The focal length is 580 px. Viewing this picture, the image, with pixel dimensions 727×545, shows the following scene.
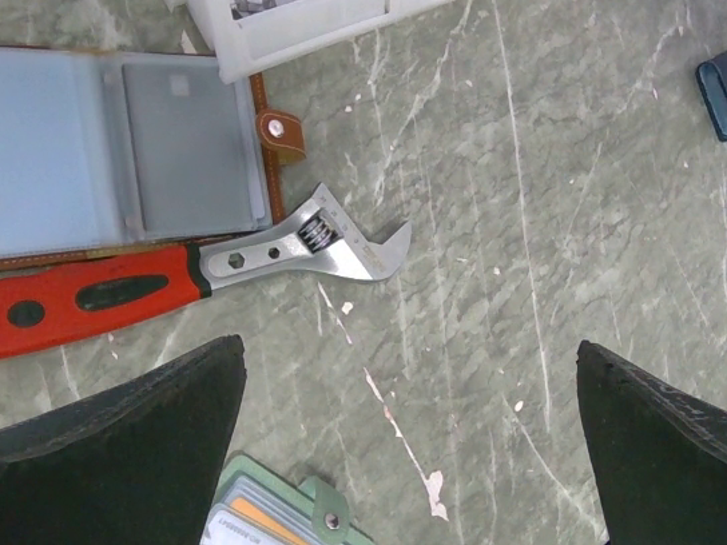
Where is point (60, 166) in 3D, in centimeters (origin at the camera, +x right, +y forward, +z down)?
(-14.2, 29.2, -5.0)

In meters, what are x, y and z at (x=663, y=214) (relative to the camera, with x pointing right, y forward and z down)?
(0.252, 0.458, -0.049)

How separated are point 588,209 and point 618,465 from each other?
0.35 m

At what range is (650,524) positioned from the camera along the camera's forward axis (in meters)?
0.09

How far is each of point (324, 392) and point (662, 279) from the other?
0.977 feet

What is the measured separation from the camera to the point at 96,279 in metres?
0.29

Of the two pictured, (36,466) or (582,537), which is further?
(582,537)

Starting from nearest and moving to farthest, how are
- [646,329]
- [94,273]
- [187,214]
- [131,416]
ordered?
1. [131,416]
2. [94,273]
3. [187,214]
4. [646,329]

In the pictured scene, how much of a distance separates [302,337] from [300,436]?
0.06m

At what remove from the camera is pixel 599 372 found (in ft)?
0.40

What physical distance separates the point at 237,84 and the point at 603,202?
0.921ft

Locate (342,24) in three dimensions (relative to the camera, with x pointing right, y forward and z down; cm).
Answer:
(-1.0, 32.5, -13.7)

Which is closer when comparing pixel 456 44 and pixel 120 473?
pixel 120 473

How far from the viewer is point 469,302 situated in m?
0.38

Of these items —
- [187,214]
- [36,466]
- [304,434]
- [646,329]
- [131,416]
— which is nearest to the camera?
[36,466]

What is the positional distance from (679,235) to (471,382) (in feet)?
0.79

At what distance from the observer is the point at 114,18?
316mm

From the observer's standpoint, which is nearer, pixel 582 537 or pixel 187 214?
pixel 187 214

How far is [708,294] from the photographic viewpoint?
1.546ft

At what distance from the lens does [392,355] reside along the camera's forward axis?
0.36 metres

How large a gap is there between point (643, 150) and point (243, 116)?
0.32m

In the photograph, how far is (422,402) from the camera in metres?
0.36

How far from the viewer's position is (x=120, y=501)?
0.10 meters
